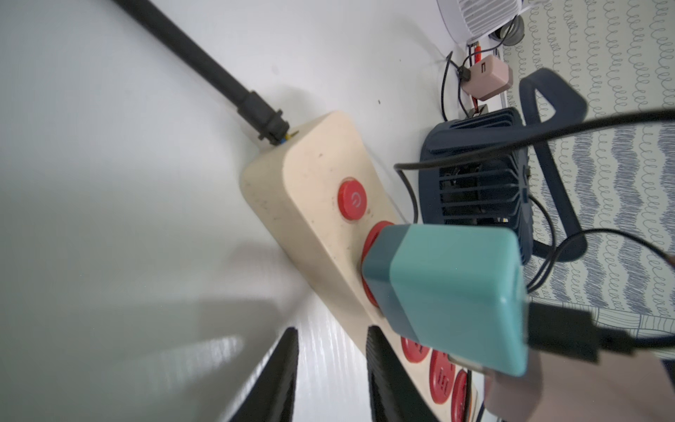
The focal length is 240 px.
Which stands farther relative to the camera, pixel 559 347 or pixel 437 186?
pixel 437 186

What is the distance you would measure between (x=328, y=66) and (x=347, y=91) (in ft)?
0.057

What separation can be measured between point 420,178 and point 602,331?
5.96 inches

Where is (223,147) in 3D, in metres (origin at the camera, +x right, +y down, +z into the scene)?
(-0.040, -0.020, 0.087)

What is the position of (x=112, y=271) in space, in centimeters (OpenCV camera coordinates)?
(-6.0, 1.7, 6.4)

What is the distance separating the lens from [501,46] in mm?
549

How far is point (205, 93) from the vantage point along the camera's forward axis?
83 millimetres

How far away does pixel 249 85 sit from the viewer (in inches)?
3.75

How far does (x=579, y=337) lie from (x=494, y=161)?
142 mm

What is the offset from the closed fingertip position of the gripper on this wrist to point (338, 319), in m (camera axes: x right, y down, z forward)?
(0.003, 0.003, 0.025)

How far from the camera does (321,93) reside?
4.91 inches

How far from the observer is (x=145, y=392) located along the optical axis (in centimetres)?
6.8

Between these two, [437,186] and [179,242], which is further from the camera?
[437,186]

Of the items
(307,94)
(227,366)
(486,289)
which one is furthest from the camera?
(307,94)

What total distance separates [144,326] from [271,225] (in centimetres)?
4.7

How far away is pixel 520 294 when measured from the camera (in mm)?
68

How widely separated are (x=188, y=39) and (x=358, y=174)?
0.070 metres

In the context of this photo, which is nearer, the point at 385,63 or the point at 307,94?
the point at 307,94

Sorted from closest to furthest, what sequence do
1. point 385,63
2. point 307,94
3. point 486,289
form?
point 486,289 → point 307,94 → point 385,63

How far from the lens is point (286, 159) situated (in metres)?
0.074

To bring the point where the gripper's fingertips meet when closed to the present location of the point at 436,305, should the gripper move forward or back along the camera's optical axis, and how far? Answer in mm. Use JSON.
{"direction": "back", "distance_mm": 23}

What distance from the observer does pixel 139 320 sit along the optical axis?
2.67 inches

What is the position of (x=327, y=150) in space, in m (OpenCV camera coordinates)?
(-0.002, -0.019, 0.086)

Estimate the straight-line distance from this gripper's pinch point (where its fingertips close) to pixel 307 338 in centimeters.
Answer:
1.9

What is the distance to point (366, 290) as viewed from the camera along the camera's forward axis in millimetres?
94

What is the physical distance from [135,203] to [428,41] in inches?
10.98

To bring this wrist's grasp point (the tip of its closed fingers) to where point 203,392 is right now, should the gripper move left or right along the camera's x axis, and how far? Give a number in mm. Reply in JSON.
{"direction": "left", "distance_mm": 43}
